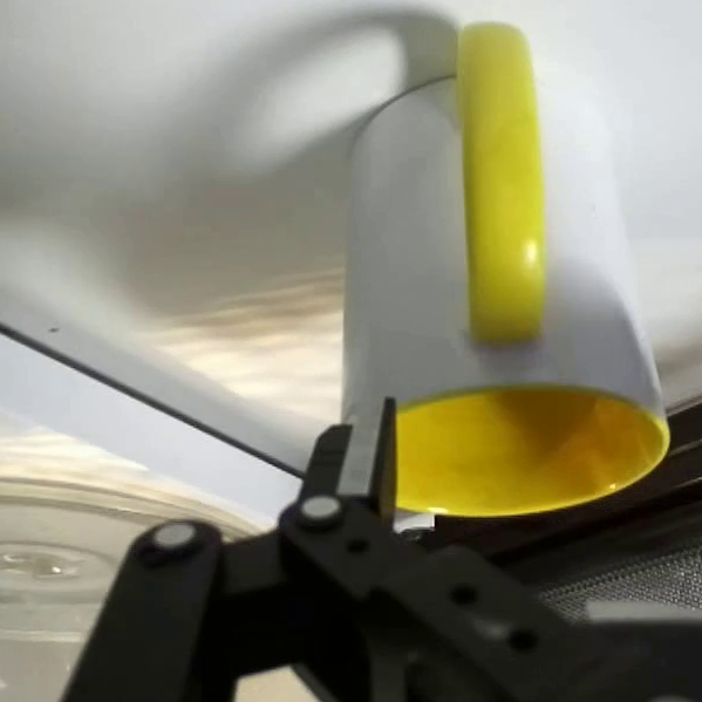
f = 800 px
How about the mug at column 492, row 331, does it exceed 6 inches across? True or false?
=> false
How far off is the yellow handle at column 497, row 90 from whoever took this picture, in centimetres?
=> 16.5 centimetres or so.
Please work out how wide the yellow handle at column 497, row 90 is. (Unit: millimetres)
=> I'd put it at 15 millimetres.
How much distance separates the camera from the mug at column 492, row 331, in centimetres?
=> Its depth is about 16.5 centimetres.
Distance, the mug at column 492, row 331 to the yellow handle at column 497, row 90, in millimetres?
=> 50 millimetres
